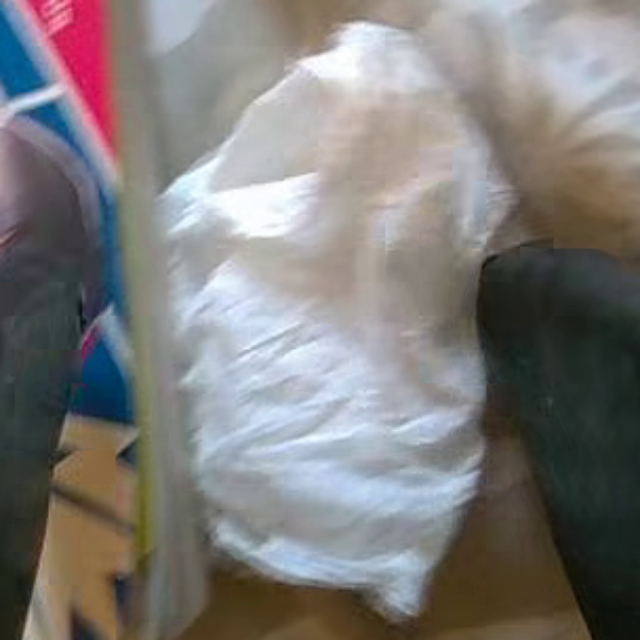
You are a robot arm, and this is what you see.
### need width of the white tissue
1.5 in

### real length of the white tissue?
2.8 in

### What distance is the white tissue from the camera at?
4.0 in

